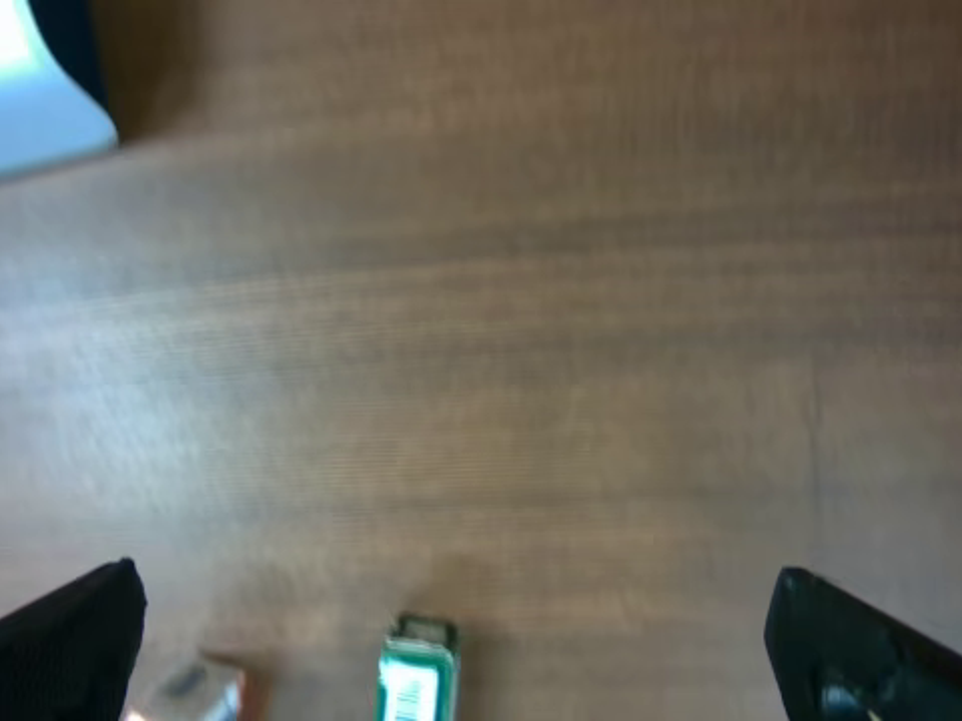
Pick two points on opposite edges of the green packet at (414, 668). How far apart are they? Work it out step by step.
True span ≈ 2.8 cm
Edge pixels: (379, 667), (457, 670)
Apparent span = sqrt((457 - 379)^2 + (670 - 667)^2) = 78 px
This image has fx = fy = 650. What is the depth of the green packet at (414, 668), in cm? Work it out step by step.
Distance from the camera = focal length * true span / apparent span = 650 * 2.8 / 78 = 23.3 cm
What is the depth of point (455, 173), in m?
0.267
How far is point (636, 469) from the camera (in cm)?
25.5
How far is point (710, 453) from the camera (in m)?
0.252
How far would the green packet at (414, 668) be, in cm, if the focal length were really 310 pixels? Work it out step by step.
Distance from the camera = focal length * true span / apparent span = 310 * 2.8 / 78 = 11.1 cm
